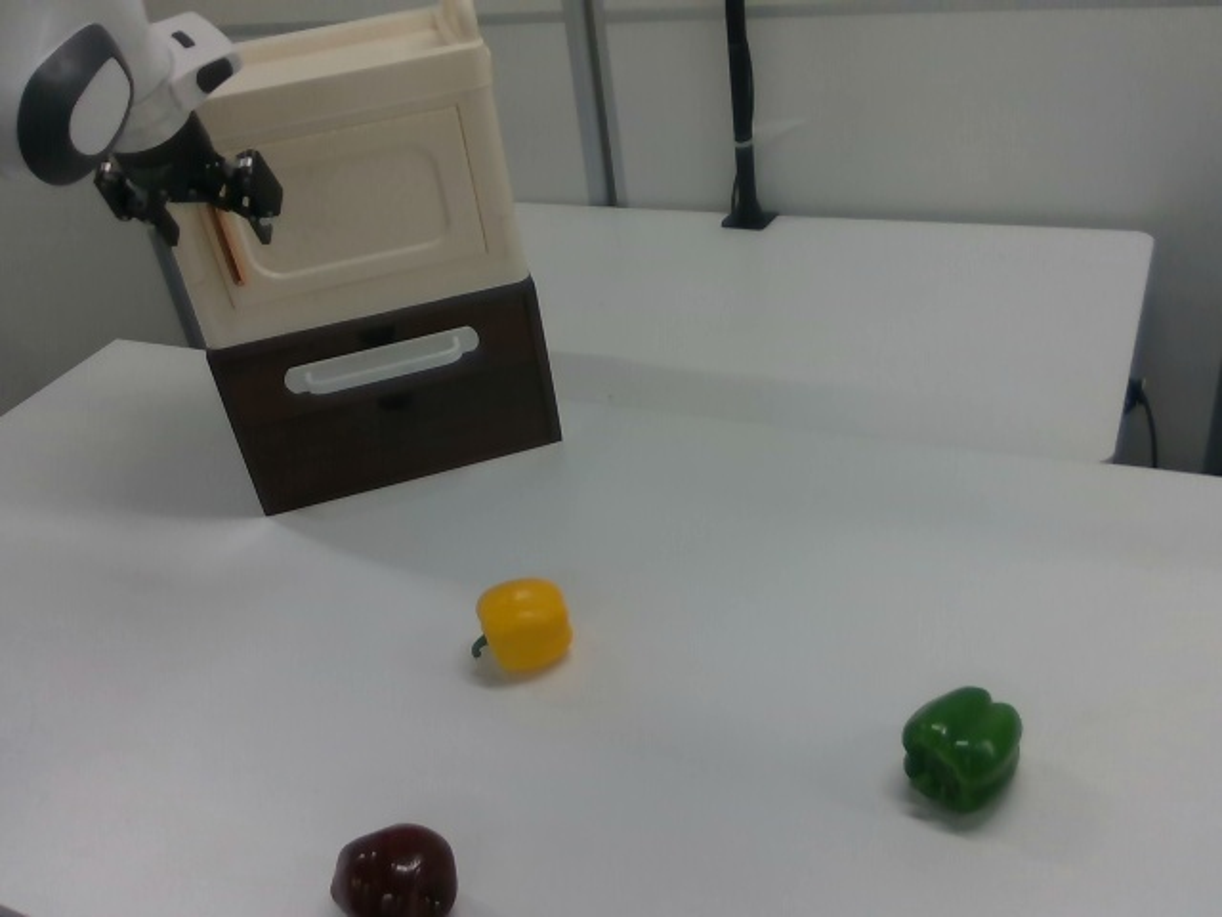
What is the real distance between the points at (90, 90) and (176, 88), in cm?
11.8
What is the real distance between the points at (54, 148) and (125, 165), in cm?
17.0
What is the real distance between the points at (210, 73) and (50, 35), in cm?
15.9
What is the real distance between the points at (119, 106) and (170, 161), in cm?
12.5
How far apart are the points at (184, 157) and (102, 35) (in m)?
0.155
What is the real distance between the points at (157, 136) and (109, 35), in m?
0.105
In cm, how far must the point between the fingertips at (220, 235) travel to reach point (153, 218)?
6.3
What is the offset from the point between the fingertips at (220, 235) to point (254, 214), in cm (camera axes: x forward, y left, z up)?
-5.0, -4.8, 0.9
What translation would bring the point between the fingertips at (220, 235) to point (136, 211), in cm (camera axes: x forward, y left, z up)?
-4.5, 6.0, 1.4
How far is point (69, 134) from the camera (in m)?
0.778
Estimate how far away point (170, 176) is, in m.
0.952
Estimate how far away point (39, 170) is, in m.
0.785
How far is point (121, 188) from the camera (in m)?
1.005
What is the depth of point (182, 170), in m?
0.953
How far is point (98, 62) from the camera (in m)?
0.787
